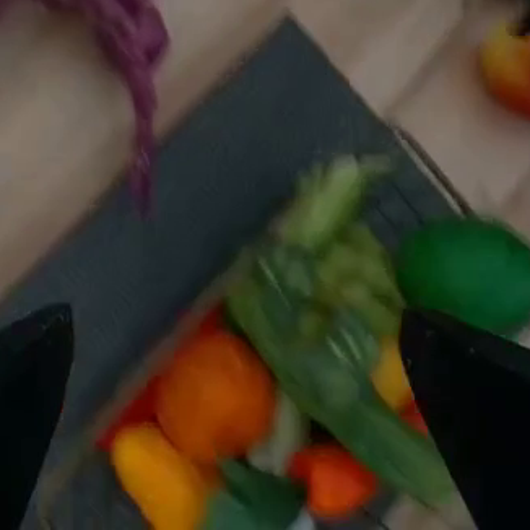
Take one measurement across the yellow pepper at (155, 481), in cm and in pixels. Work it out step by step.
Physical size ≈ 4.1 cm
Opposite edges: (133, 500), (185, 458)
Size in pixels = sqrt((185 - 133)^2 + (500 - 458)^2) = 67 px
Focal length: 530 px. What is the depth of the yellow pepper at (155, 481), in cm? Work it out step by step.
Distance = focal length * physical size / size in pixels = 530 * 4.1 / 67 = 32.4 cm
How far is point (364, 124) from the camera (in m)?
0.43
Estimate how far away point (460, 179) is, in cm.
46.1
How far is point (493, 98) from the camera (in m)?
0.47
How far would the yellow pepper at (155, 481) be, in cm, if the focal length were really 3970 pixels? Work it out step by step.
Distance = focal length * physical size / size in pixels = 3970 * 4.1 / 67 = 242.9 cm
